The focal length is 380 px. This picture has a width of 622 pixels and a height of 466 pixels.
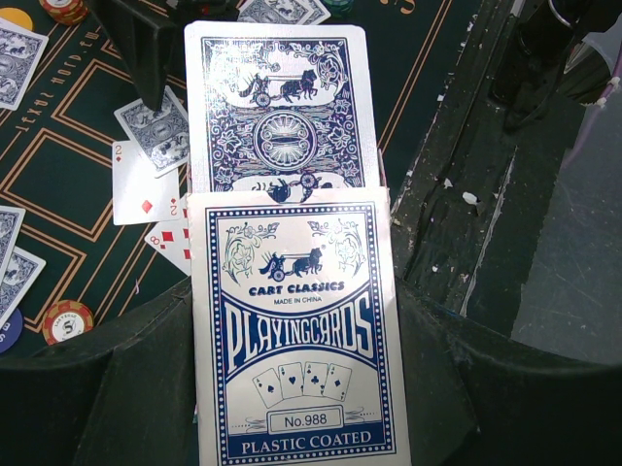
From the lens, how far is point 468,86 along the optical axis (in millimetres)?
448

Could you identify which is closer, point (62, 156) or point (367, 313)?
point (367, 313)

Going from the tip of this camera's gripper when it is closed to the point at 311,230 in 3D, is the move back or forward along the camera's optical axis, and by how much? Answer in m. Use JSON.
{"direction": "back", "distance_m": 0.027}

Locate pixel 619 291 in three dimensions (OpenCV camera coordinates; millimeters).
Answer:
(342, 60, 407)

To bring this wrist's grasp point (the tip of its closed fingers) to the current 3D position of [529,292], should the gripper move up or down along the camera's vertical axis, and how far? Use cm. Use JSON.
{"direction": "down", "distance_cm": 4.1}

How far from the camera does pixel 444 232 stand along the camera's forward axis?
1.327 ft

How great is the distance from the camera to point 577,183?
433 mm

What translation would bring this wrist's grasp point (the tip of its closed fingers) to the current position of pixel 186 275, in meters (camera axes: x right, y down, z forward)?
(-0.109, 0.019, 0.210)

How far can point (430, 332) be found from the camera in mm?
91

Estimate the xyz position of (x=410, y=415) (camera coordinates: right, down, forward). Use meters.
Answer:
(0.009, 0.014, 0.031)

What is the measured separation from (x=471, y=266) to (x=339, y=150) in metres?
0.317

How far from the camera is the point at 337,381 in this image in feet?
0.140

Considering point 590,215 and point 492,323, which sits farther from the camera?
point 590,215

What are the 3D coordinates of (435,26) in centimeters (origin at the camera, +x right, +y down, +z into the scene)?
(16.1, -25.6, 46.0)

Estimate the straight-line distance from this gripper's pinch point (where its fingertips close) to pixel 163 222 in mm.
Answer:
258

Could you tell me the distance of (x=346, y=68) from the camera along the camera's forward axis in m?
0.137

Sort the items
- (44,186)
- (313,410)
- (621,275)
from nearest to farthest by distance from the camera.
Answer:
(313,410), (44,186), (621,275)

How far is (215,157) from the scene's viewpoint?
0.125 metres

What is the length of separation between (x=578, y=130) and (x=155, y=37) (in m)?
0.471

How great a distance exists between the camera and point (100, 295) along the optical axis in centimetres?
34.7

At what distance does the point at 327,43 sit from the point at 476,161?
345 mm

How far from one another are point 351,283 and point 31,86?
0.430 metres

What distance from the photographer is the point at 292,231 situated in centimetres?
12.2

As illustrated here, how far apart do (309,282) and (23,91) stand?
16.59 inches

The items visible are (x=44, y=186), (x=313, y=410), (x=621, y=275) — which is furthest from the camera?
(x=621, y=275)

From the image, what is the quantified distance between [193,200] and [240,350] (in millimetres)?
60

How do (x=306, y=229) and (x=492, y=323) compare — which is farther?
(x=492, y=323)
